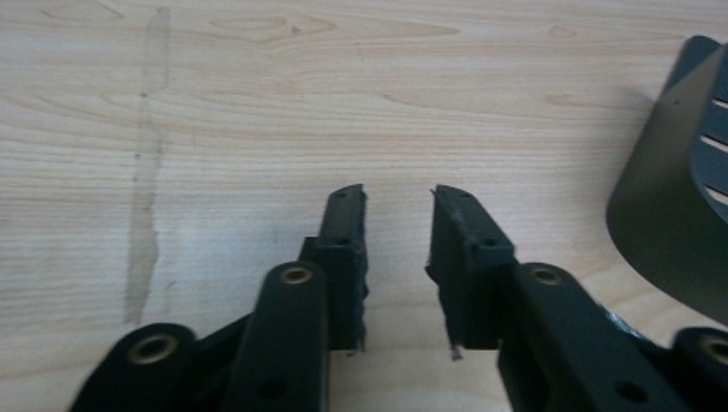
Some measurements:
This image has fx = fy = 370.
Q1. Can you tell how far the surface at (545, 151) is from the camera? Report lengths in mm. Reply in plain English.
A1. The estimated depth of the surface at (545, 151) from the camera is 178mm.

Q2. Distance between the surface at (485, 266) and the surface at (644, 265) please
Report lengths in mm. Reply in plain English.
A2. A string stretched from the surface at (485, 266) to the surface at (644, 265) would measure 118mm.

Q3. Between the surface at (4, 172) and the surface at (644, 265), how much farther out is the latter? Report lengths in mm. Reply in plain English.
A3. The surface at (644, 265) is more remote from the camera than the surface at (4, 172) by 23mm.

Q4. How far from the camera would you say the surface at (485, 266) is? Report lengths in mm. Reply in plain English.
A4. The camera is separated from the surface at (485, 266) by 75mm.

